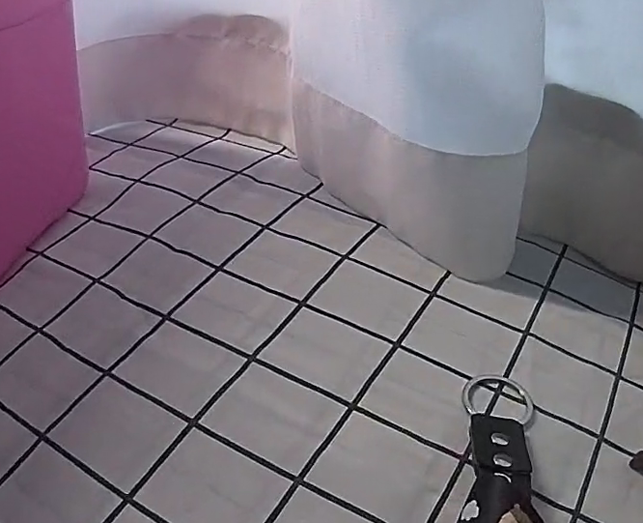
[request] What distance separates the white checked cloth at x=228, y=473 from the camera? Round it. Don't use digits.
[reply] eight inches
